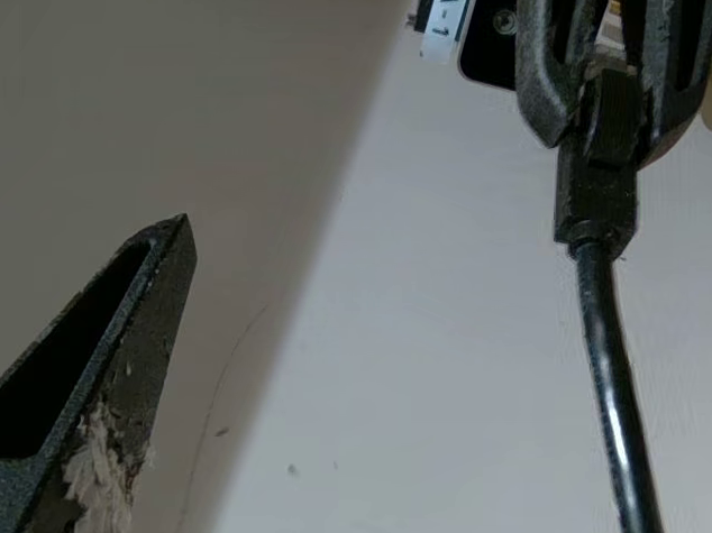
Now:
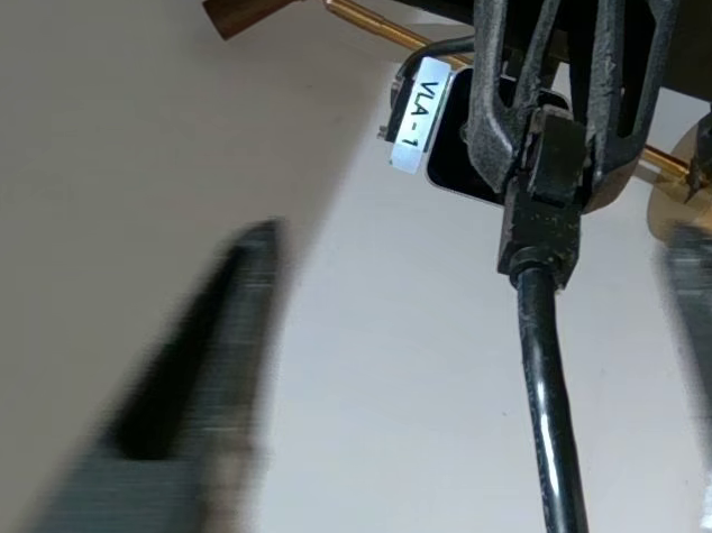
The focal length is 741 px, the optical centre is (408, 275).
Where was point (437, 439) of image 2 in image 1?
[494, 349]
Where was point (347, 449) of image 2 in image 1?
[402, 364]
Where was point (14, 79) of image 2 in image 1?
[27, 6]
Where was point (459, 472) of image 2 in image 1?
[520, 382]
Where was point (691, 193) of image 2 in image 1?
out of view
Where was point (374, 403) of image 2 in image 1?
[426, 316]
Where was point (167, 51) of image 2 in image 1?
out of view
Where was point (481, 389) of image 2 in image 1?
[536, 297]
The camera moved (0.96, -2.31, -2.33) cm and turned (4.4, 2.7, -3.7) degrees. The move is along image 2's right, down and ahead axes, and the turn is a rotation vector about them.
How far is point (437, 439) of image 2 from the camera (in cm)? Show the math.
Match in image 1: (494, 349)
Lens distortion: small
Without the rotation = (494, 349) rotated by (-4.4, -2.7, 3.7) degrees = (453, 411)
Disparity in y = 411 − 439 = -28 px
Pixels from centre = 411 − 275 = 136 px
Depth = (focal length × move down − pixels from centre × move ahead) ÷ disparity = (741 × (-2.31) − 136 × (-2.33)) ÷ (-28) = (-1711.71 − (-316.88)) ÷ (-28) = -1394.83 ÷ (-28) = 49.8 cm
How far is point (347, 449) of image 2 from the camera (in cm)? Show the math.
Match in image 1: (402, 364)
Lens distortion: small
Without the rotation = (402, 364) rotated by (-4.4, -2.7, 3.7) degrees = (359, 421)
Disparity in y = 421 − 449 = -28 px
Pixels from centre = 421 − 275 = 146 px
Depth = (focal length × move down − pixels from centre × move ahead) ÷ disparity = (741 × (-2.31) − 146 × (-2.33)) ÷ (-28) = (-1711.71 − (-340.18)) ÷ (-28) = -1371.53 ÷ (-28) = 49.0 cm
